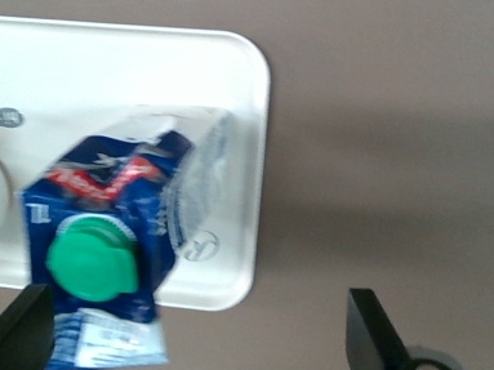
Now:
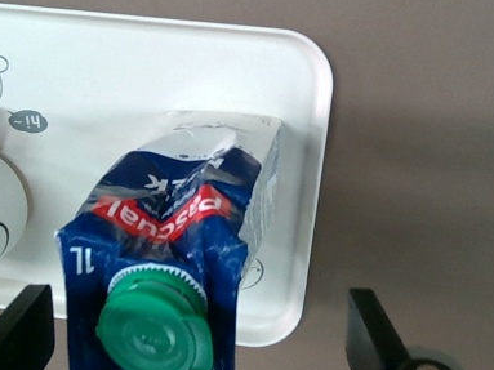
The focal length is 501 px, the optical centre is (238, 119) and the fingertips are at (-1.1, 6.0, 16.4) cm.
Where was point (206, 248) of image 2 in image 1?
[130, 200]
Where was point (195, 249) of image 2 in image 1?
[123, 202]
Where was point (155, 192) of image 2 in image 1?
[103, 166]
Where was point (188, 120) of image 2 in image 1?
[142, 111]
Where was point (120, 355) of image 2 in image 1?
[67, 282]
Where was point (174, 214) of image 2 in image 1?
[115, 181]
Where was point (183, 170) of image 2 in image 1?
[129, 149]
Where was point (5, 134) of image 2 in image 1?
out of view
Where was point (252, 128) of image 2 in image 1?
[193, 116]
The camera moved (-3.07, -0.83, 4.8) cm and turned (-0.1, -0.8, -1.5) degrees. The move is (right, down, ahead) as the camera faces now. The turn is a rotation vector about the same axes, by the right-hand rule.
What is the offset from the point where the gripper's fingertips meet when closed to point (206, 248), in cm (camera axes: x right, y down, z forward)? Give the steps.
In image 1: (130, 200)
Lens distortion: small
Corrected for the turn = (130, 200) rotated by (0.1, 0.8, 1.5) degrees = (135, 196)
Disparity in x = 135 - 206 = -71 px
Pixels from centre = 135 - 238 = -103 px
Depth = (focal length * move right - pixels from centre * move ahead) / disparity = (501 * (-3.07) - (-103) * 4.8) / (-71) = (-1538.07 - (-494.4)) / (-71) = -1043.67 / (-71) = 14.7 cm
Right of the camera = (x - centre x) * depth / focal length = (206 - 238) * 14.7 / 501 = -0.9 cm
Down from the camera = (y - centre y) * depth / focal length = (248 - 119) * 14.7 / 501 = 3.8 cm
Offset = (right, down, depth) - fingertips = (-0.9, 3.8, 14.7) - (-1.1, 6.0, 16.4) = (0.2, -2.2, -1.7) cm
Between the fingers? no
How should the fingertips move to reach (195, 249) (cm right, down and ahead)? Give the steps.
In image 1: (123, 202)
Lens distortion: small
Corrected for the turn = (123, 202) rotated by (0.1, 0.8, 1.5) degrees = (128, 198)
Disparity in x = 128 - 195 = -67 px
Pixels from centre = 128 - 238 = -110 px
Depth = (focal length * move right - pixels from centre * move ahead) / disparity = (501 * (-3.07) - (-110) * 4.8) / (-67) = (-1538.07 - (-528)) / (-67) = -1010.07 / (-67) = 15.1 cm
Right of the camera = (x - centre x) * depth / focal length = (195 - 238) * 15.1 / 501 = -1.3 cm
Down from the camera = (y - centre y) * depth / focal length = (249 - 119) * 15.1 / 501 = 3.9 cm
Offset = (right, down, depth) - fingertips = (-1.3, 3.9, 15.1) - (-1.1, 6.0, 16.4) = (-0.2, -2.1, -1.3) cm
Between the fingers? no
